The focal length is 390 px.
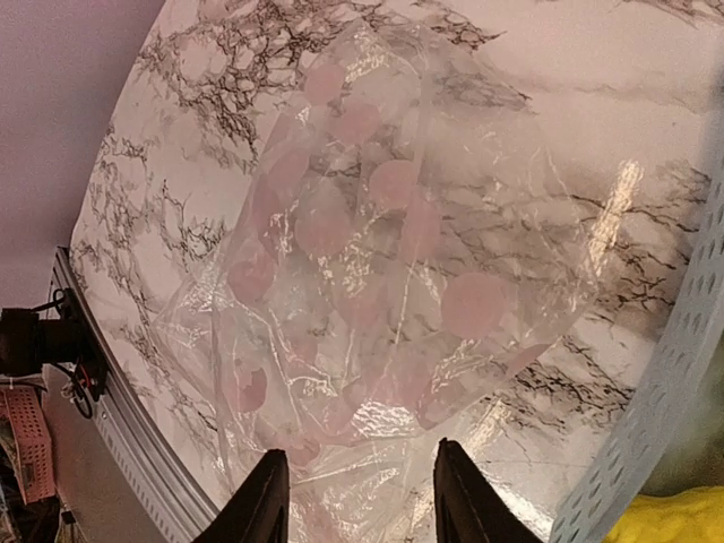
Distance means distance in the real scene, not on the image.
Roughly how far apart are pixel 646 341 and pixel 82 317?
0.614 m

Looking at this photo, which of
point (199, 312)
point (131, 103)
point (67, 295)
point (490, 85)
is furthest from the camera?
point (67, 295)

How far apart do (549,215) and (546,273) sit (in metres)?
0.029

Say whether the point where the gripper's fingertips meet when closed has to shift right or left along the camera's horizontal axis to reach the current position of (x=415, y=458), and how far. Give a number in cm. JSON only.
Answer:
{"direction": "right", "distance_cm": 3.5}

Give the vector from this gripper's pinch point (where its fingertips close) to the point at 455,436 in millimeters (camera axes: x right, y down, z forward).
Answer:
(54, 39, 100)

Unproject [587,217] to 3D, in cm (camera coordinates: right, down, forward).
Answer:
(11.5, -2.5, 16.6)

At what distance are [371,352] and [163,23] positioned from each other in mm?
520

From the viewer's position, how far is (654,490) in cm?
13.0

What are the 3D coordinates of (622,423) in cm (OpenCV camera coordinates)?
(11.9, 6.8, 13.5)

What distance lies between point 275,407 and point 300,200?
145 mm

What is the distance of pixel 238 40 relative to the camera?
0.322m

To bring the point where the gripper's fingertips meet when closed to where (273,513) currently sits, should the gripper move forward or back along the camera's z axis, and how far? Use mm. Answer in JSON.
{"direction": "back", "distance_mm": 17}

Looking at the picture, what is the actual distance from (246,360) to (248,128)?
0.184 metres

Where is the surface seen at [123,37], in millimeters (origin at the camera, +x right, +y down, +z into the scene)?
(-361, -364, 469)

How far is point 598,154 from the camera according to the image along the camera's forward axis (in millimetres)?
163

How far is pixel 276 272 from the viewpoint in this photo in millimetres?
267

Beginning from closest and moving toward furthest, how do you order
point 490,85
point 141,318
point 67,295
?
point 490,85 < point 141,318 < point 67,295

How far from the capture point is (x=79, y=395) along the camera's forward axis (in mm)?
462

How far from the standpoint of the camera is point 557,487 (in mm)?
161

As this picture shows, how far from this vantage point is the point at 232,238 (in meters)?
0.295

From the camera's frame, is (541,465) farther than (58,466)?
No

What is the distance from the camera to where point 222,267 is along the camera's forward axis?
0.983ft

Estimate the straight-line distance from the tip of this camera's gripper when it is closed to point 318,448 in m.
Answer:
0.162

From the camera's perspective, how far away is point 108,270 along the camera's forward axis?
428 mm

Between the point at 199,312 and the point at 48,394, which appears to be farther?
the point at 48,394

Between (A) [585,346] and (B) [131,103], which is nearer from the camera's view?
(A) [585,346]

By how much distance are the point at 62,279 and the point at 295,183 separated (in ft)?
1.777
